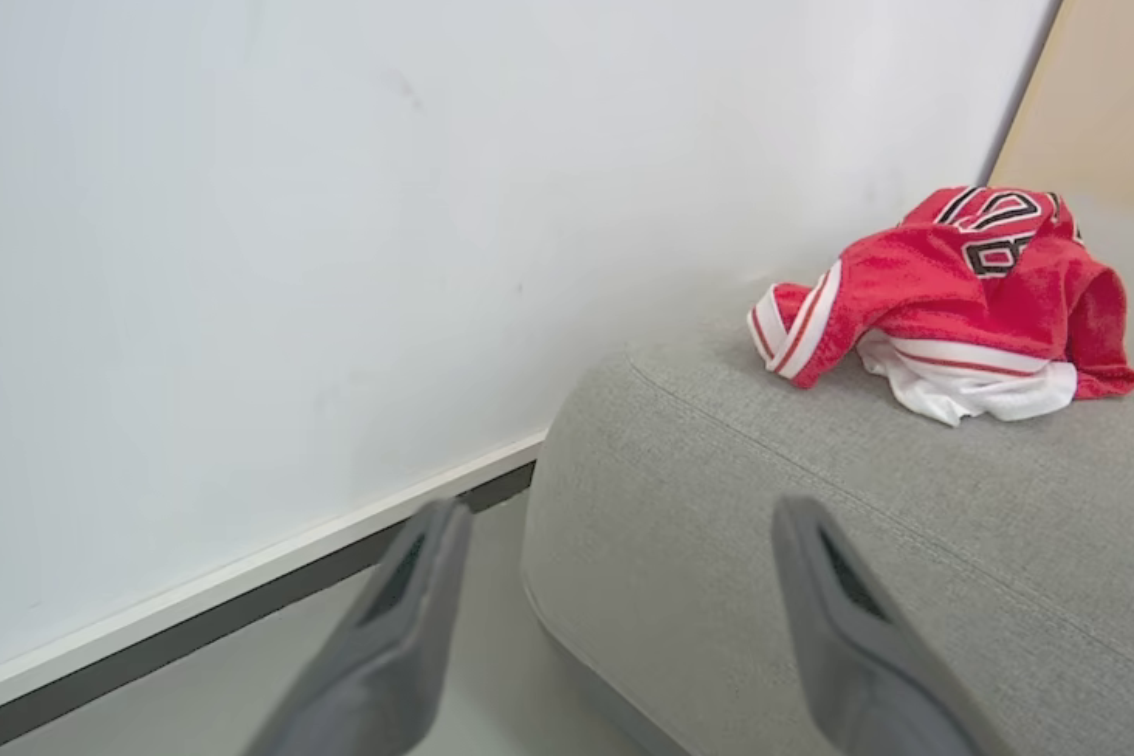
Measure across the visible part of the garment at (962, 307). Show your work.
Physical size: about 20.1 cm
Edges: (757, 344), (1118, 280)
Size in pixels = sqrt((1118 - 757)^2 + (344 - 280)^2) = 367 px
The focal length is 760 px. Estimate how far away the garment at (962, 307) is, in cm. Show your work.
Distance from the camera = focal length * physical size / size in pixels = 760 * 20.1 / 367 = 41.6 cm
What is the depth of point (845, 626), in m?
0.081
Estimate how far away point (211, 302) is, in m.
0.497
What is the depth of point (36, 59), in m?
0.367
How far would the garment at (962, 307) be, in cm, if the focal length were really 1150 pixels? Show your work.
Distance from the camera = focal length * physical size / size in pixels = 1150 * 20.1 / 367 = 63.0 cm
